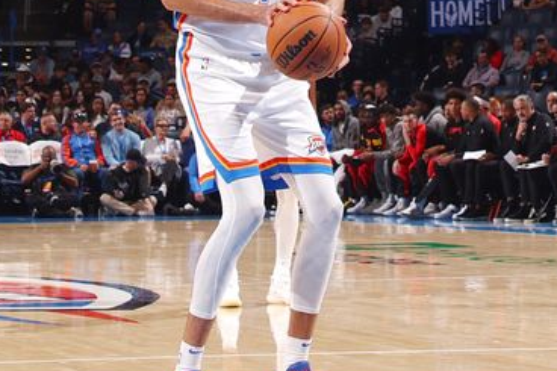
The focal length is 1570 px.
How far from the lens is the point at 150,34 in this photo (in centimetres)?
2781

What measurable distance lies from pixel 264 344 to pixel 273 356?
0.43 m

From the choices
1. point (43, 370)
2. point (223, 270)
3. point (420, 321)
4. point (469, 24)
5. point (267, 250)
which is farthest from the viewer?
point (469, 24)

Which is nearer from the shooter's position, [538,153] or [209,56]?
[209,56]

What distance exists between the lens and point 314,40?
527cm

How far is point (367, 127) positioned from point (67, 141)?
4.33m

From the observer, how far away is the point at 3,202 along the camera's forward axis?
2195cm

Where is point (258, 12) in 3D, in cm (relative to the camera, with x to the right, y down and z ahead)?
(-7, -60, 541)

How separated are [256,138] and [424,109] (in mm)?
15693

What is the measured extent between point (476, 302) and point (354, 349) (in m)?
2.36

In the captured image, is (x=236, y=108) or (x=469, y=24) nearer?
(x=236, y=108)

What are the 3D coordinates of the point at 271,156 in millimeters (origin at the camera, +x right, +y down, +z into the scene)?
(-24, -104, 5638)

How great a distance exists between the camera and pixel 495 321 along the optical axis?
27.4 ft

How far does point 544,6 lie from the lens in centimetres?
2560

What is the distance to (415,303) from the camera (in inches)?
366

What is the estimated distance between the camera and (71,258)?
13.1 m

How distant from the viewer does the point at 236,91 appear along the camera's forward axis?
18.4 ft

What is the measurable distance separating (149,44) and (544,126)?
10.3 meters

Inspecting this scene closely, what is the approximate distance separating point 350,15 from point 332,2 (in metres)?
22.6

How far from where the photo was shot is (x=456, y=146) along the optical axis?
2049 cm

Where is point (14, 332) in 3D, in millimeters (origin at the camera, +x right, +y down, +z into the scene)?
(-1324, 735, 7904)

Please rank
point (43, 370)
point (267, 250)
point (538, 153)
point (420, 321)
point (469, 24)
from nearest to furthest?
point (43, 370), point (420, 321), point (267, 250), point (538, 153), point (469, 24)
